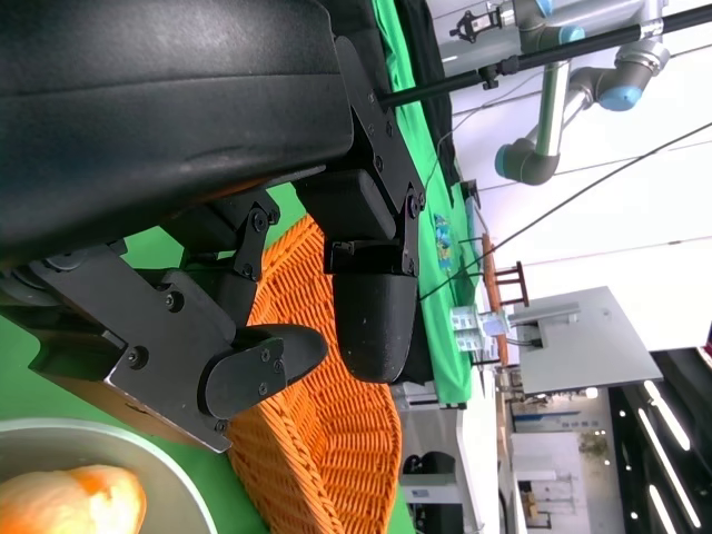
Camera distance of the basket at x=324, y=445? ~47.0 centimetres
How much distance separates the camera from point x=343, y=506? ~41.8 centimetres
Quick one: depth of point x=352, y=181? ~11.4 centimetres
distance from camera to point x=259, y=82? ~7.0 centimetres
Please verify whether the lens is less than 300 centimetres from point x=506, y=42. yes
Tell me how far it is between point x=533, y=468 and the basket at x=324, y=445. ~495.5 centimetres
